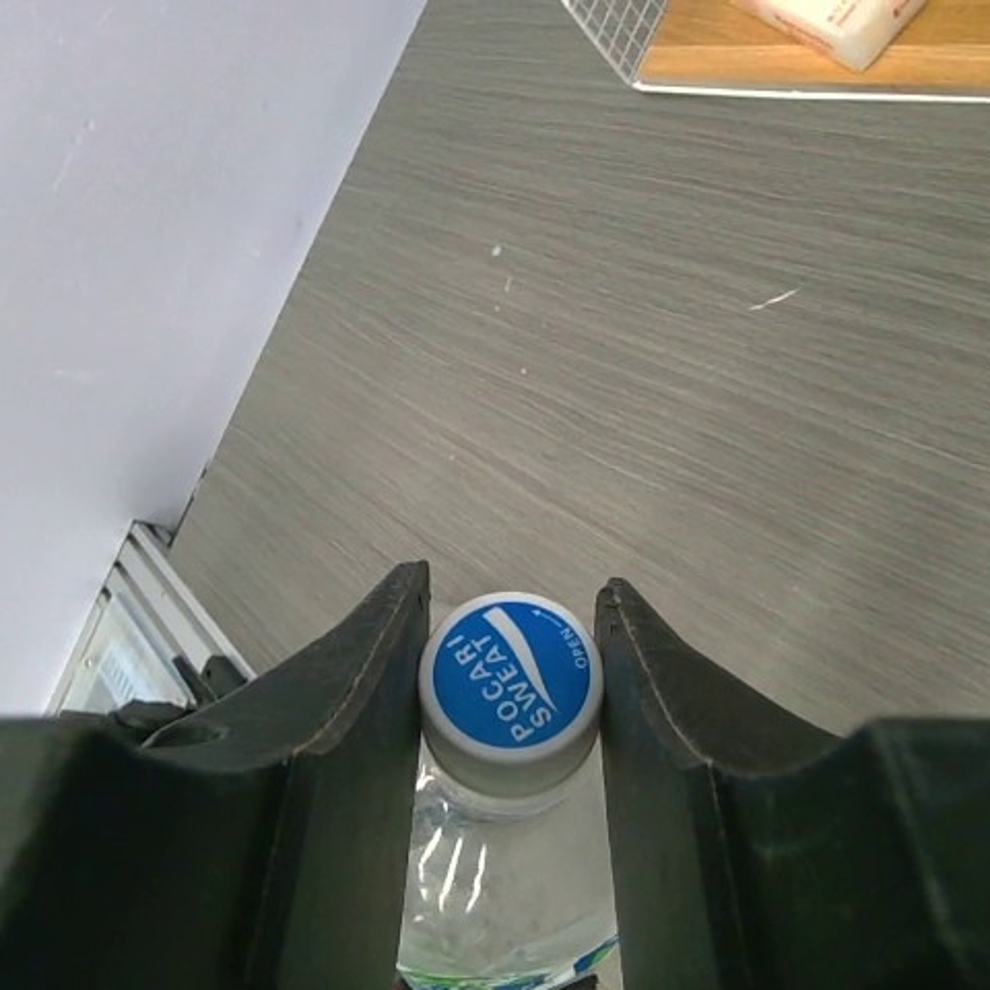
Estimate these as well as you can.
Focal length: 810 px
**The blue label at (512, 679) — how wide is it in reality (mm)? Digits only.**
25

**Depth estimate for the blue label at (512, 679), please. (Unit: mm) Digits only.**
130

